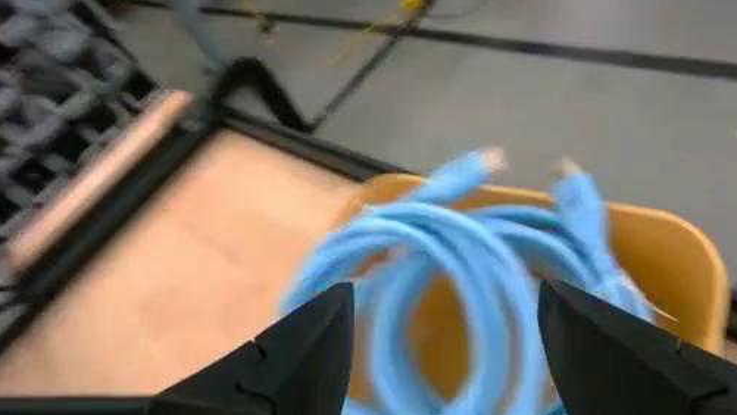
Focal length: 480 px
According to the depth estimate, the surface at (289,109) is 622 millimeters from the camera.
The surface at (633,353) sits 66 millimeters from the camera.
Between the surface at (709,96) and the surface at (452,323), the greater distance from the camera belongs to the surface at (709,96).
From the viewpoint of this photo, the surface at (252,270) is 414 millimeters away.
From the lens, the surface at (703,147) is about 1213 millimeters away.
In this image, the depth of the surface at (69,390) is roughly 421 millimeters.
